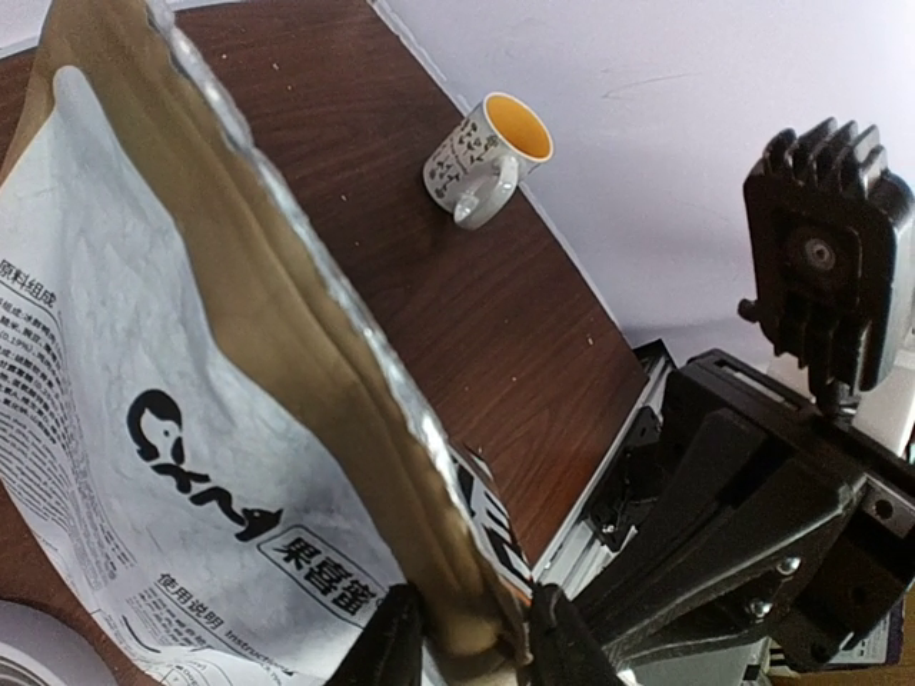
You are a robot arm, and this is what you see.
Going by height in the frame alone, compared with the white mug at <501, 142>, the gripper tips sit lower.
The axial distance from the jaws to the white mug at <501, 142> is 0.383 m.
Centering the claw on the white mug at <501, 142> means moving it 0.023 m right and 0.097 m up.
